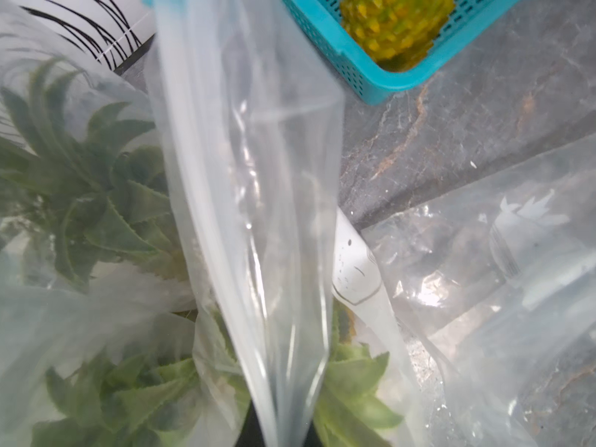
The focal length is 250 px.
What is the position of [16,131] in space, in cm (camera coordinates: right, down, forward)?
(-9.9, -3.0, 7.9)

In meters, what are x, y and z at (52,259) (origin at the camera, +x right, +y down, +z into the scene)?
(-0.095, 0.013, 0.088)

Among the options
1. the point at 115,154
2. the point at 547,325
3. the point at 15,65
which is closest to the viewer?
the point at 15,65

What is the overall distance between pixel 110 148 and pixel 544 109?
16.61 inches

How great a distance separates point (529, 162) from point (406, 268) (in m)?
0.172

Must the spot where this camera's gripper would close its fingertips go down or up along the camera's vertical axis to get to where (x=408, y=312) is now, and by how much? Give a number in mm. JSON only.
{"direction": "down", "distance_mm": 44}

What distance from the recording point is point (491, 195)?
302mm

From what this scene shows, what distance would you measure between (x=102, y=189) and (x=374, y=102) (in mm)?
293

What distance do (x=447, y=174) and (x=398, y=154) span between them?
0.193 feet

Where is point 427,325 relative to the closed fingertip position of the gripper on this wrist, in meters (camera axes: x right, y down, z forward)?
(0.153, 0.056, 0.200)

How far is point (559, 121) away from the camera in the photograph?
0.304 m

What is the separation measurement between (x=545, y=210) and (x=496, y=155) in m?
0.074

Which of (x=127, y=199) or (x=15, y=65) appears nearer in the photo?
(x=15, y=65)

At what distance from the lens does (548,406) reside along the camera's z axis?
28.2cm

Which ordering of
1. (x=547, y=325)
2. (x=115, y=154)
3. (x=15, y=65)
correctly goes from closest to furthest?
(x=15, y=65)
(x=115, y=154)
(x=547, y=325)

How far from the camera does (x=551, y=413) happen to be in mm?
282

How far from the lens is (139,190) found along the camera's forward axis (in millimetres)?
123

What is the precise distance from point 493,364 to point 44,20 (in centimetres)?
63.6

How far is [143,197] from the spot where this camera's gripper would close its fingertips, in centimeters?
10.1

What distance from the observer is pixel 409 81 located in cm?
20.9

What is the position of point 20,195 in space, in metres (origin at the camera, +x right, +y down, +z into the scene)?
(-0.097, -0.009, 0.079)

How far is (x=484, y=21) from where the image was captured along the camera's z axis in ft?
0.688

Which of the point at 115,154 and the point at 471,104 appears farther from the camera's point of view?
the point at 471,104

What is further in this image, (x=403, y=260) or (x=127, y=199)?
(x=403, y=260)

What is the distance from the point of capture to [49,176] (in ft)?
0.287

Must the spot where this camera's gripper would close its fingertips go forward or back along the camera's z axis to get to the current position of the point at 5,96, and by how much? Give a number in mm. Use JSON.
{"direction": "back", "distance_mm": 18}

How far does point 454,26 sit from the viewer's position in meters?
0.245
